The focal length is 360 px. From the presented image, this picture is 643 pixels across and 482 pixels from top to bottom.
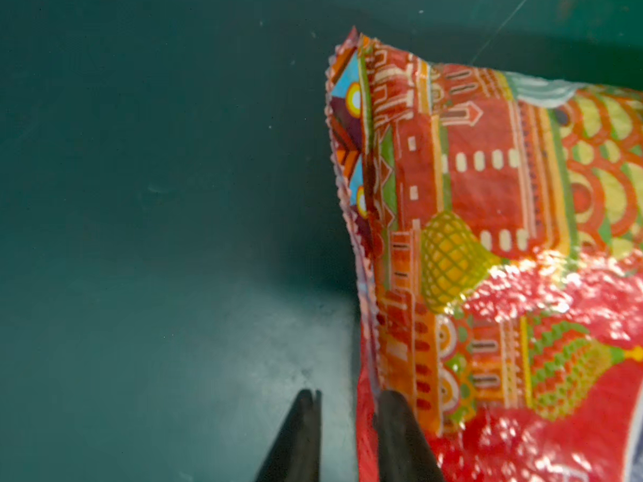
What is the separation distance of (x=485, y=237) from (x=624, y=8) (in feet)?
0.314

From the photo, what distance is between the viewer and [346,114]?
0.333 feet

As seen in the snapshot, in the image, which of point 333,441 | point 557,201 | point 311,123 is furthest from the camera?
point 333,441

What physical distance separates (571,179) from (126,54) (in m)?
0.141

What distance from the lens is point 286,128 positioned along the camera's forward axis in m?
0.123

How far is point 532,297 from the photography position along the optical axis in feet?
0.275

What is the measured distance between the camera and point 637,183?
0.261 ft

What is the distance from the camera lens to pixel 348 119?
0.101 metres

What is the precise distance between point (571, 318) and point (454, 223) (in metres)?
0.036

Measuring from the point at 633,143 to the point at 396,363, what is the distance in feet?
0.261

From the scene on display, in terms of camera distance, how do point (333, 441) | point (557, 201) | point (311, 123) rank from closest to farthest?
point (557, 201) < point (311, 123) < point (333, 441)

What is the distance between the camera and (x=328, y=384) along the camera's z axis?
0.139 m

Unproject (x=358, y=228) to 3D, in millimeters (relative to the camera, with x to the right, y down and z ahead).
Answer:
(11, -4, 102)

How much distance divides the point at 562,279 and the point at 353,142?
6.3cm

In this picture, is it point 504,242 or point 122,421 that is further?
point 122,421

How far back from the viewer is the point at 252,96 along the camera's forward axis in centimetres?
12.3

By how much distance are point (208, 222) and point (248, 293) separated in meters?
0.028

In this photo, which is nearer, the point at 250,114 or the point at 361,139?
the point at 361,139

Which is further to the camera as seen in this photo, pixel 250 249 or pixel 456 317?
pixel 250 249

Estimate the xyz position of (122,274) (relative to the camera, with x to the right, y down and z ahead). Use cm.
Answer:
(-7.1, 1.1, 13.9)

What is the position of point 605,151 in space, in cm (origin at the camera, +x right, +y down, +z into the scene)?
(7.1, -2.1, 8.2)

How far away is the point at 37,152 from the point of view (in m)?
0.133

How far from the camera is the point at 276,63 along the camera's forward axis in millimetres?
120
